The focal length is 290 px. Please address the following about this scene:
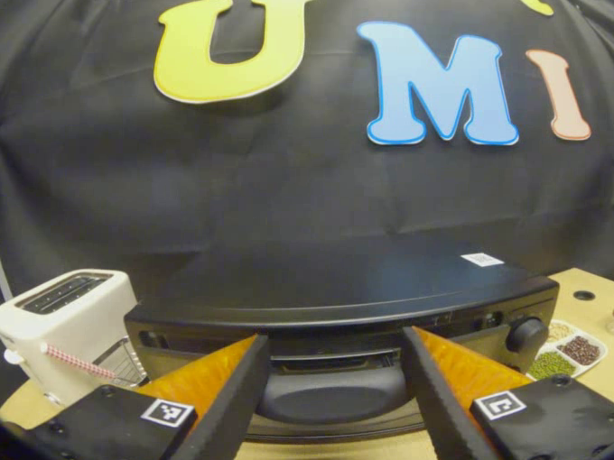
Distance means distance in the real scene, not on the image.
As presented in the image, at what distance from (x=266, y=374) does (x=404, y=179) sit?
18.03 inches

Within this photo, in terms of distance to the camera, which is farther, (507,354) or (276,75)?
(276,75)

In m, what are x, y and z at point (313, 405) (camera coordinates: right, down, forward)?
(0.002, 0.105, 0.126)

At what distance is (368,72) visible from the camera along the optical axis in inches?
18.35

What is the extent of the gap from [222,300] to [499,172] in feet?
1.925

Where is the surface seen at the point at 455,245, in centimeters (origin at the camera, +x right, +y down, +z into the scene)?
(18.3, 2.5, 32.5)

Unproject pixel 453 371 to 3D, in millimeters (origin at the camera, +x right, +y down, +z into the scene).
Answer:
(58, 68, 95)

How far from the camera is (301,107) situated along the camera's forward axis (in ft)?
1.551

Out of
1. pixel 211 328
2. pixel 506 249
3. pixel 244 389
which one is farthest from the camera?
pixel 506 249

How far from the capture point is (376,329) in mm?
173

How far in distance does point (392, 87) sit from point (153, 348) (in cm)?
57.7

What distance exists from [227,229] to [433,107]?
0.475 meters

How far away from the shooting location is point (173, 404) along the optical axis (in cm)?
7.2

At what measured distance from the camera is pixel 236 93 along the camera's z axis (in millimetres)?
453

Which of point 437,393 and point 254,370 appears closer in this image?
point 437,393

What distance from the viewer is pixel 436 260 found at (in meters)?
0.278

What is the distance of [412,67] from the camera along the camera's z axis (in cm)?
46.6

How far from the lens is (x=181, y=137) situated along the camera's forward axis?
1.530 feet

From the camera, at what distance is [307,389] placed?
0.131 m

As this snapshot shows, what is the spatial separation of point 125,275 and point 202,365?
33.9cm

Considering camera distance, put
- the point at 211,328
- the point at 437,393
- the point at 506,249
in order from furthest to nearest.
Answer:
the point at 506,249 > the point at 211,328 > the point at 437,393

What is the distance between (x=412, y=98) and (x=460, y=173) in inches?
7.63
